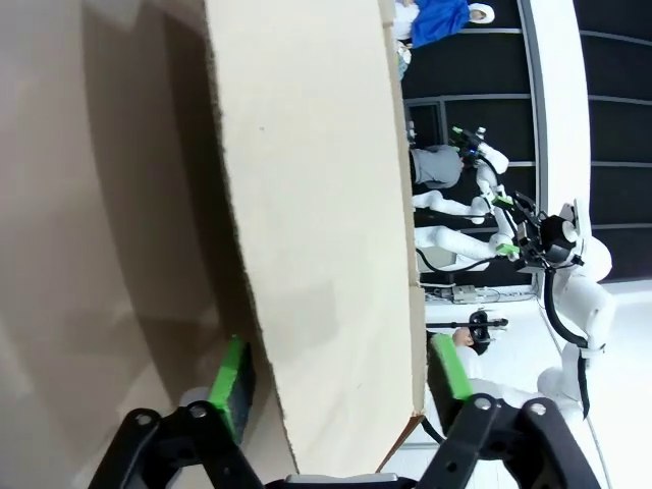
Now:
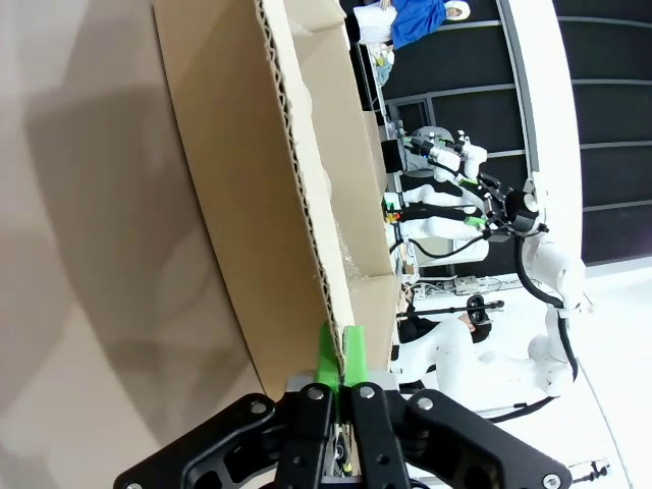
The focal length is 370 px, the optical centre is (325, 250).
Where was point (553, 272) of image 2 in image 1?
[584, 310]
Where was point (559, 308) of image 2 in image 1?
[583, 347]
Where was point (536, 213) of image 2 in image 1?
[573, 243]
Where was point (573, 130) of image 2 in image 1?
[585, 146]
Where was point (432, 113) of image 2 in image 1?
[444, 117]
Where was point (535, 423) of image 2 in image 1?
hidden
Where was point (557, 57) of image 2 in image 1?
[576, 71]
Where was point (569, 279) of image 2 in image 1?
[600, 319]
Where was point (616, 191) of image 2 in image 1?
[624, 211]
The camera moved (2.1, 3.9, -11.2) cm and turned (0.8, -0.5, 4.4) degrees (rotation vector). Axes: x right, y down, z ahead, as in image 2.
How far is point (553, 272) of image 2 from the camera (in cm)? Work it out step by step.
In image 1: (584, 310)
Lens distortion: too large to triangulate
Depth ~ 68.5 cm
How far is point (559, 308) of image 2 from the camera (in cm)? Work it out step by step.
In image 1: (583, 347)
Lens distortion: too large to triangulate
Depth ~ 74.4 cm
